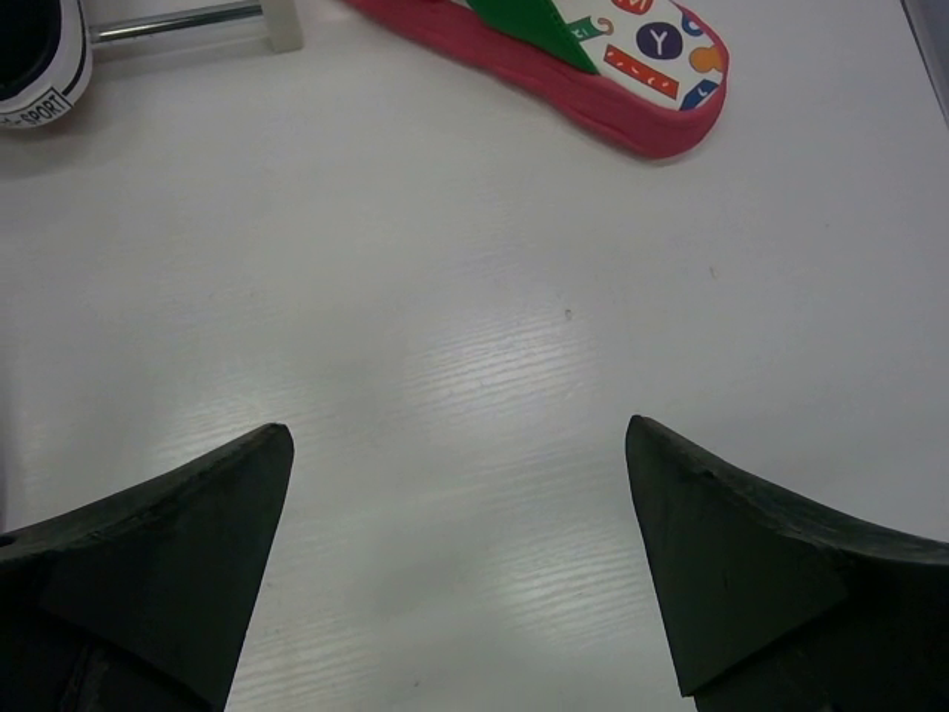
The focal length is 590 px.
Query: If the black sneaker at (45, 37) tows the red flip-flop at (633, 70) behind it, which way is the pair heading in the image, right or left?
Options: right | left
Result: left
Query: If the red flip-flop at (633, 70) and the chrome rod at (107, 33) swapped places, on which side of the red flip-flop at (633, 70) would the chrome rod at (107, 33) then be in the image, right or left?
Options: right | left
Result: right
